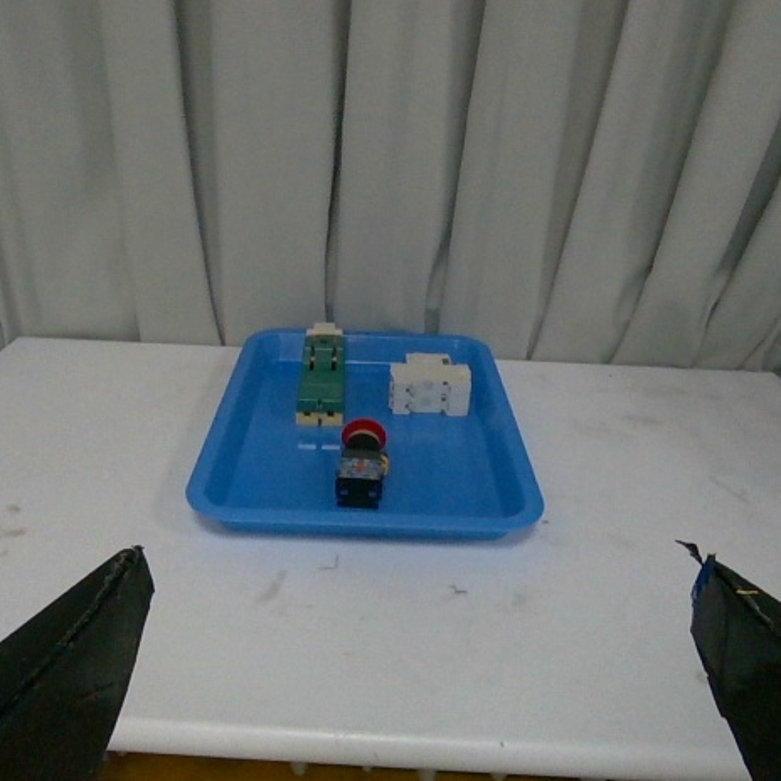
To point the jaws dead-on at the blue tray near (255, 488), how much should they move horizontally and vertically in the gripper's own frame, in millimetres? left 85, down 250
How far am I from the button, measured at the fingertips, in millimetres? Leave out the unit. 411
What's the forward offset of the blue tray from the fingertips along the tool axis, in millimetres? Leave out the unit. 357
